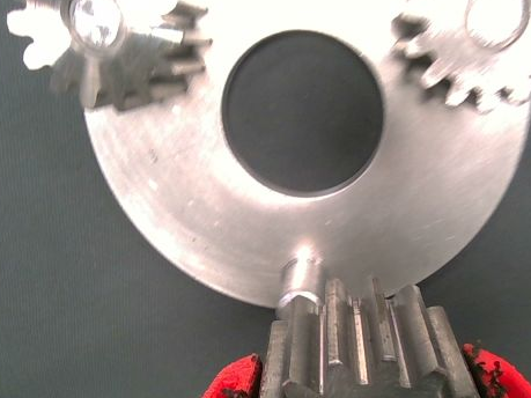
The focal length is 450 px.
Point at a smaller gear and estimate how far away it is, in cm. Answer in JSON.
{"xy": [116, 36], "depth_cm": 10.6}
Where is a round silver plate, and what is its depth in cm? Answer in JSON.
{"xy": [437, 176], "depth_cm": 14.5}
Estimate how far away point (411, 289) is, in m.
0.091
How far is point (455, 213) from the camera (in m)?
0.150
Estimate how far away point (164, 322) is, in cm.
18.1
